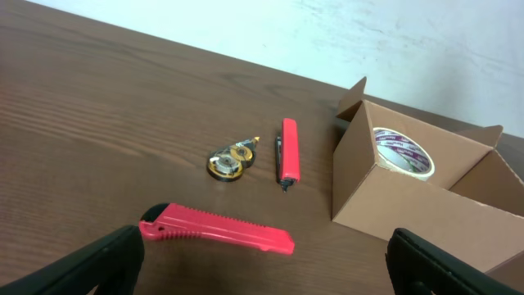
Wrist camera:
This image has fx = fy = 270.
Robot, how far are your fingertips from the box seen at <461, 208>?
0.241 m away.

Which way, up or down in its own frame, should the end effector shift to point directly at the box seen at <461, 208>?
Go down.

